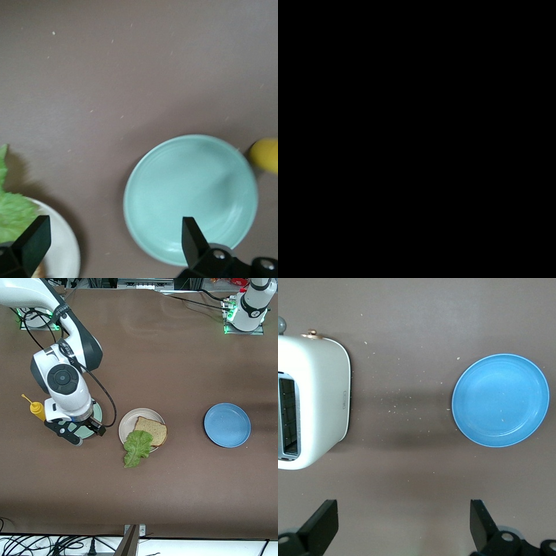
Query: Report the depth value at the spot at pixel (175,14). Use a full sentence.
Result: The spot at pixel (175,14) sits 0.335m from the camera.
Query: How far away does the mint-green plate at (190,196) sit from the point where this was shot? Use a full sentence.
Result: The range from the camera to the mint-green plate at (190,196) is 0.353m.
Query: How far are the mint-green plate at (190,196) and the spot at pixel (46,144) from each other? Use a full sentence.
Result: The direct distance between the mint-green plate at (190,196) and the spot at pixel (46,144) works out to 0.237m.
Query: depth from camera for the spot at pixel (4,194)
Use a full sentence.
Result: Along the camera's viewing axis, the spot at pixel (4,194) is 0.300m out.
